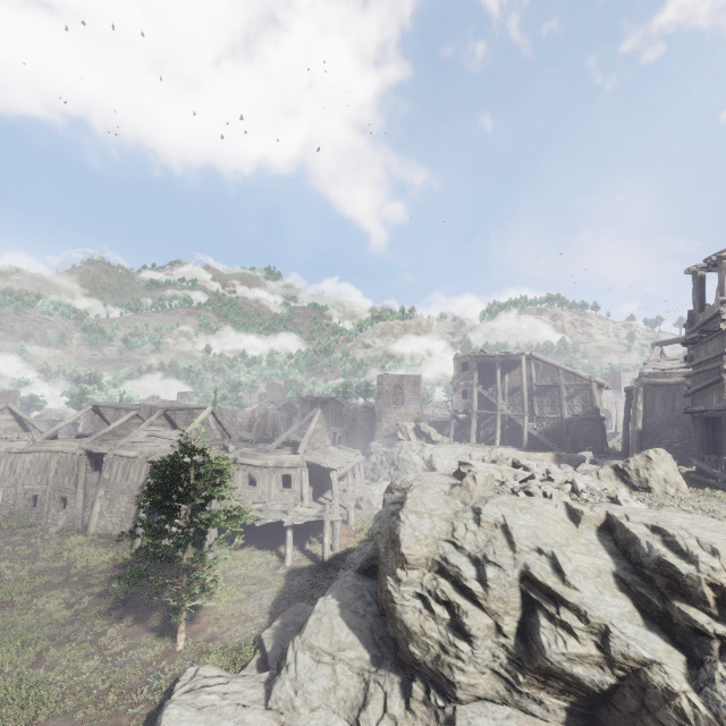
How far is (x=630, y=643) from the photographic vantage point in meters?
6.59

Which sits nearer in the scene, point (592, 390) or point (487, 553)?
point (487, 553)

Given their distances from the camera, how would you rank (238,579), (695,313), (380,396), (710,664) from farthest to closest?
(380,396), (238,579), (695,313), (710,664)

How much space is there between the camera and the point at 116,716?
10508 mm

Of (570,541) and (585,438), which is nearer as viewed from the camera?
(570,541)

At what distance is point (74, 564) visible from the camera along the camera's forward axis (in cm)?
2019

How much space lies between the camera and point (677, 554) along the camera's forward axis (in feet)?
23.0

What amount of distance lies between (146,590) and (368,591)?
12700 millimetres

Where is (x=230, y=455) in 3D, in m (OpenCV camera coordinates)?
(-8.61, 6.02, 23.64)

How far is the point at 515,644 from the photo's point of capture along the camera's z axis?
24.9 feet

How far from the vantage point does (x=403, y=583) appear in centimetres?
888

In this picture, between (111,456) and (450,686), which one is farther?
(111,456)

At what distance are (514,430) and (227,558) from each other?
92.0 ft

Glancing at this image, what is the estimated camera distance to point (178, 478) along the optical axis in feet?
43.8

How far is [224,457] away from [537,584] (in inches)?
448

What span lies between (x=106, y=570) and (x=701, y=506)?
26.3 metres

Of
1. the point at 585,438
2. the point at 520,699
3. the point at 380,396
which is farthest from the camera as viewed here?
the point at 380,396

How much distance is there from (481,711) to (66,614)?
17404mm

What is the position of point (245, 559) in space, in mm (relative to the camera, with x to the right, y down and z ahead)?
(-6782, 11369, 20969)

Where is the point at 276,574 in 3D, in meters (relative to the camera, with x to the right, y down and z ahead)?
(-4.61, 11.24, 19.28)

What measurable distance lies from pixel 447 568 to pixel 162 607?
45.9 feet

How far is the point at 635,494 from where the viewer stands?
11.3 m

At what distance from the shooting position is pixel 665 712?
238 inches
